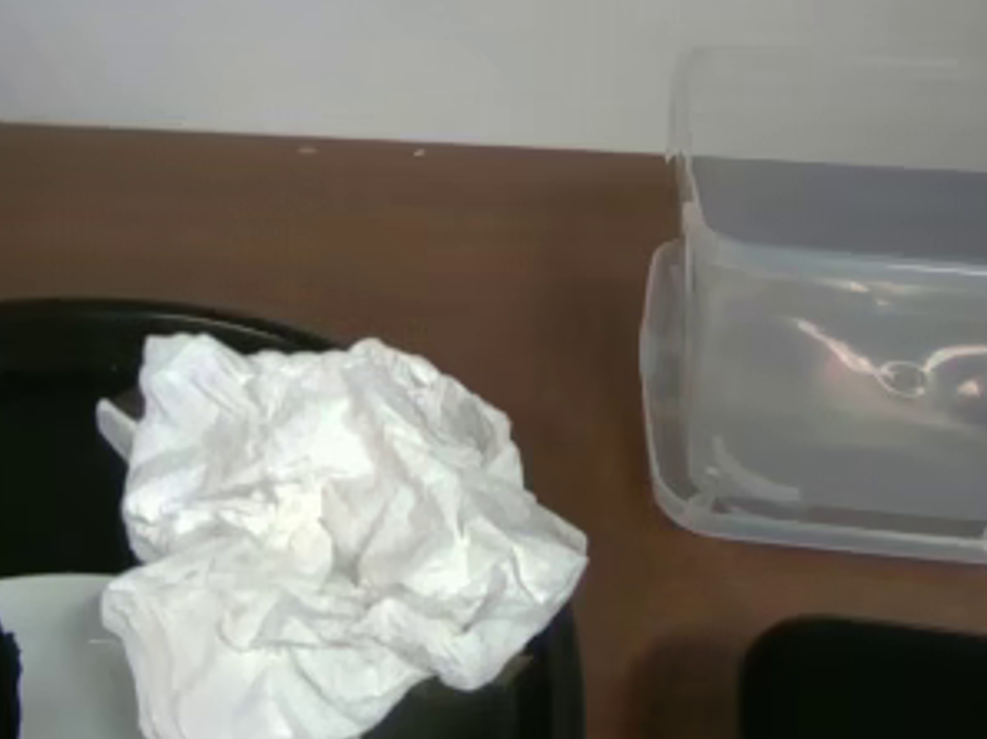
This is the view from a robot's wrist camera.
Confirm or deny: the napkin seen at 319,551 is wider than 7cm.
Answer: yes
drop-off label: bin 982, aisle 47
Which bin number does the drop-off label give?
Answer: The drop-off label gives bin 982.
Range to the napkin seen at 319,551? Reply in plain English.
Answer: The distance between the lens and the napkin seen at 319,551 is 27.8cm.
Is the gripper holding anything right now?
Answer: I can't tell, because the gripper's grasp isn't clearly visible in this view.
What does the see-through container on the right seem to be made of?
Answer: Clear plastic
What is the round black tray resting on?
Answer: A brown tabletop
